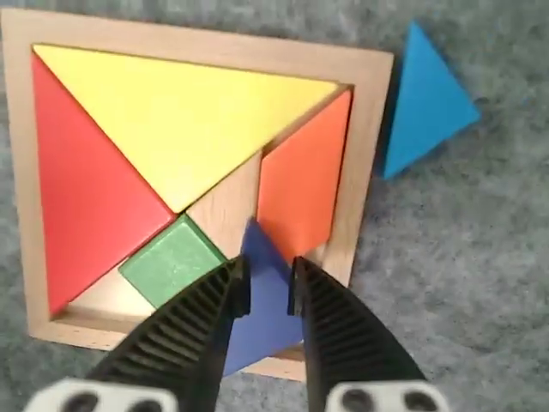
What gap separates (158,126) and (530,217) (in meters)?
0.127

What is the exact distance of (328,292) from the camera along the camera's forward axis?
0.105 m

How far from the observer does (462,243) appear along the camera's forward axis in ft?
0.448

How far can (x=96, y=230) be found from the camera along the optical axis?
0.463ft

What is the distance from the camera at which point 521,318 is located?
0.467 feet

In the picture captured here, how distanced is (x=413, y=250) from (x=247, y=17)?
0.317ft

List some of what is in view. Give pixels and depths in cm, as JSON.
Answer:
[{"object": "dark blue triangle", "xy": [270, 322], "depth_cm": 12.9}, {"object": "light blue triangle", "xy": [424, 103], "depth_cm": 11.7}, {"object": "green square", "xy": [171, 262], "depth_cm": 13.7}, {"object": "tray", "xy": [366, 154], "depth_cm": 12.2}]

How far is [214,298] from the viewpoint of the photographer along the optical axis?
10.4 cm

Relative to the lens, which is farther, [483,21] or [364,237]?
[364,237]

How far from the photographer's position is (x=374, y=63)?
11.4 cm

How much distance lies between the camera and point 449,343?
149 millimetres

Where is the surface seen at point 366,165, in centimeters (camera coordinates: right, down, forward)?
(3.1, -1.1, 12.3)

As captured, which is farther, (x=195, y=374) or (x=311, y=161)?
(x=311, y=161)

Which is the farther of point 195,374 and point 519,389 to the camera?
point 519,389

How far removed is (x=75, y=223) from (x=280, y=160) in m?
0.079

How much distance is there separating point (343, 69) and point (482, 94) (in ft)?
0.148

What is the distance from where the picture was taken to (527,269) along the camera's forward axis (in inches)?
5.38

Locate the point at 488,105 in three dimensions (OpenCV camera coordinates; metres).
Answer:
(0.068, -0.030, 0.122)
